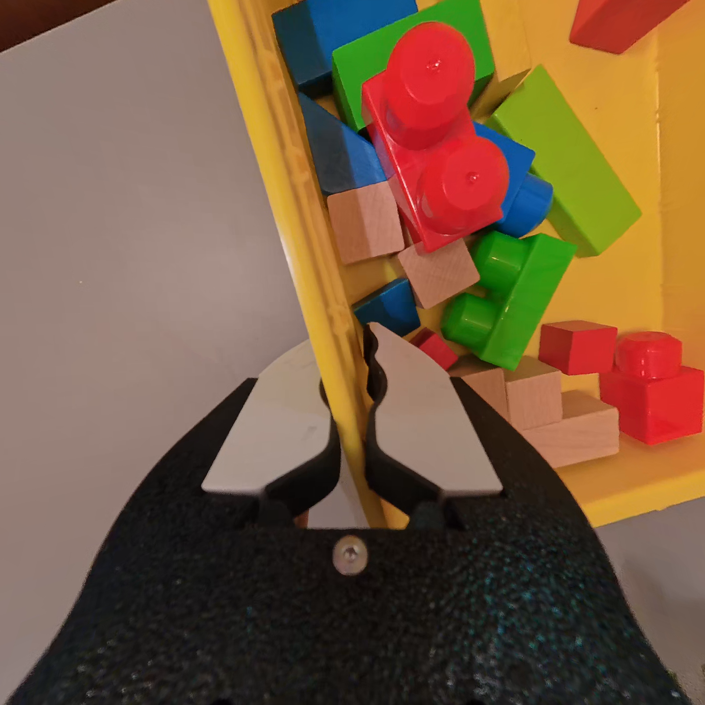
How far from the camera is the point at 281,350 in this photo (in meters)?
0.18

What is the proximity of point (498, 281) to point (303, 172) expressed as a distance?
0.11m

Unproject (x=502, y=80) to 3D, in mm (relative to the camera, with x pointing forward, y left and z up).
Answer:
(122, -62, 113)

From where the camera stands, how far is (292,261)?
7.6cm

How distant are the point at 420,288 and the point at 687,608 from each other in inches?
14.45

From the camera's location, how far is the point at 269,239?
0.16 m

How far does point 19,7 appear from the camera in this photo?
13.3 centimetres

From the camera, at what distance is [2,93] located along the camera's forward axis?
138 mm

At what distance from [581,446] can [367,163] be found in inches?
7.37

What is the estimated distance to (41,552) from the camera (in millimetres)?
194

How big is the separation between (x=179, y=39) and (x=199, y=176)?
58 millimetres

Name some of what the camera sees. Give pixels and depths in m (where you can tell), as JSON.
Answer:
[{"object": "red two-stud brick", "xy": [438, 141], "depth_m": 0.109}, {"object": "small red block", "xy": [434, 348]}, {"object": "green two-stud brick", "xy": [511, 297], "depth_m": 0.144}]

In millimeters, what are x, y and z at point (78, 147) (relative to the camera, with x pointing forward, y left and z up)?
(145, 134, 101)

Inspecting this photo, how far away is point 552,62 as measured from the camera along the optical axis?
0.15m

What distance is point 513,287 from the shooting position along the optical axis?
0.470 ft

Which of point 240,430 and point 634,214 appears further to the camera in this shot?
point 634,214

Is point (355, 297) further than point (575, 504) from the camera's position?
Yes

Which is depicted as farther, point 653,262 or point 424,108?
point 653,262
